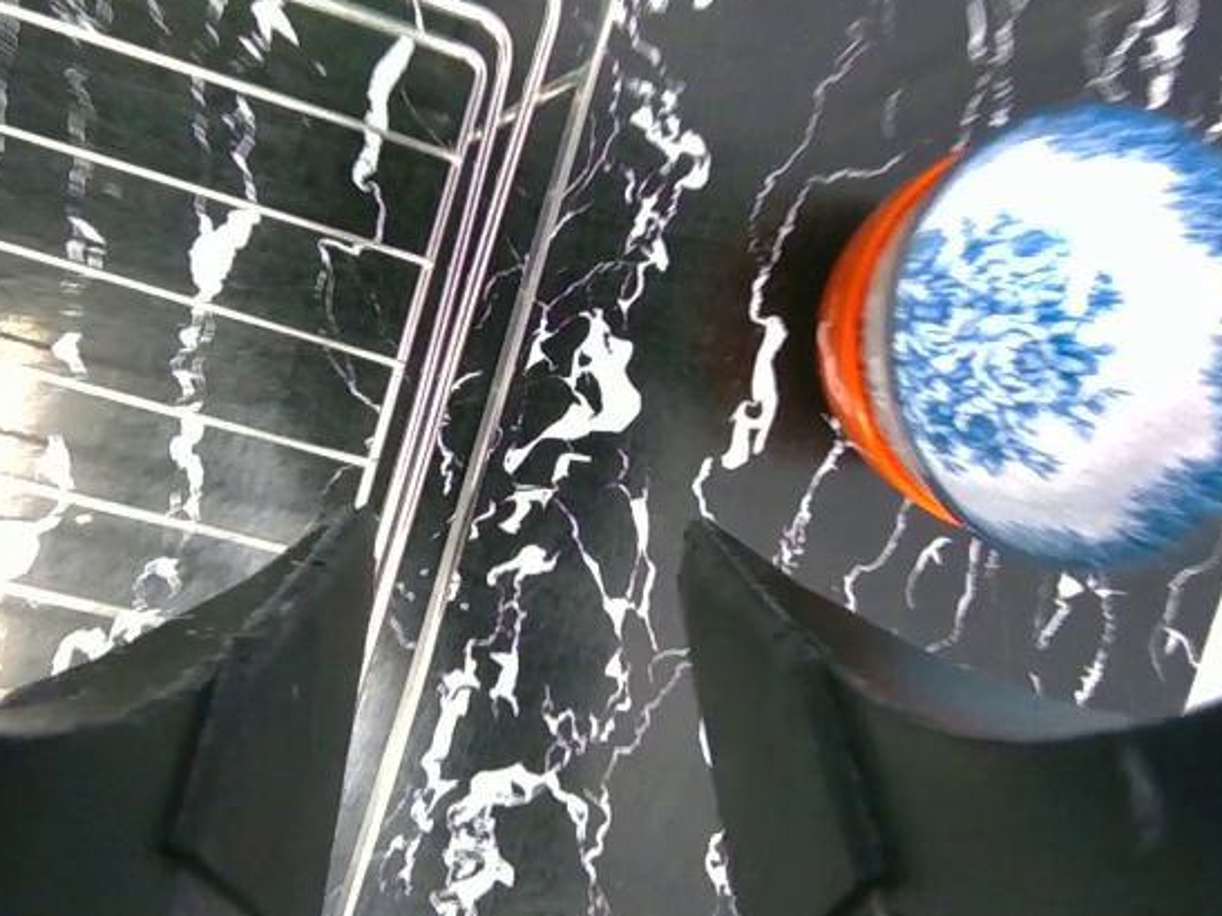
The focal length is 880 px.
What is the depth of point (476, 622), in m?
0.287
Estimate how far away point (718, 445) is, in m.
0.293
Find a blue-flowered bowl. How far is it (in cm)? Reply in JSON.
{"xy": [1062, 358], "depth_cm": 26.4}
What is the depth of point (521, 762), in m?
0.295
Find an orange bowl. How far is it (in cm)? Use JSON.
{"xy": [843, 302], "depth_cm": 24.0}
